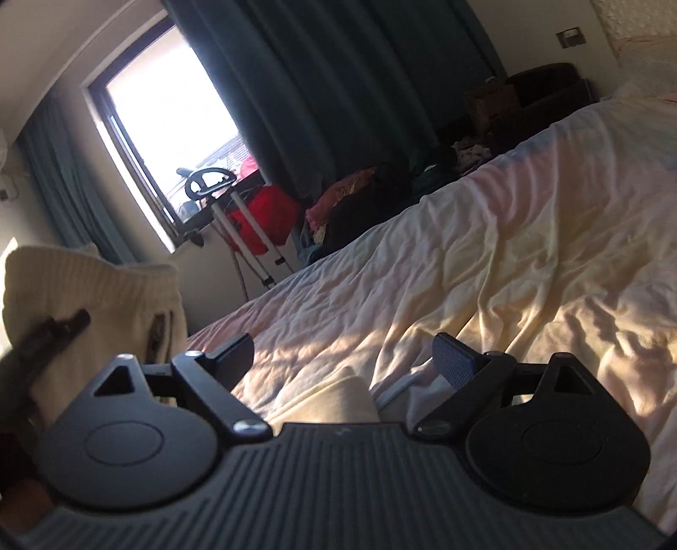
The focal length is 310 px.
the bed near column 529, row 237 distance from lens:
408 millimeters
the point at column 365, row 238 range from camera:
730 millimeters
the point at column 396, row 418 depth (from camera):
284 millimeters
